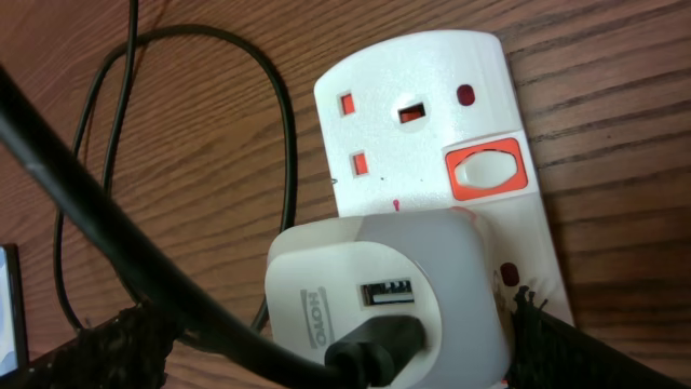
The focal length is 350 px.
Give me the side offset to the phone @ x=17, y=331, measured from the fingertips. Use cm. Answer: 31.1 to the left
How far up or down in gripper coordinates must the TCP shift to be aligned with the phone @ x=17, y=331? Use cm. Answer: 18.7 down
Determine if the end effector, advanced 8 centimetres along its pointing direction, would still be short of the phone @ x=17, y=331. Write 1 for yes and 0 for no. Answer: 1
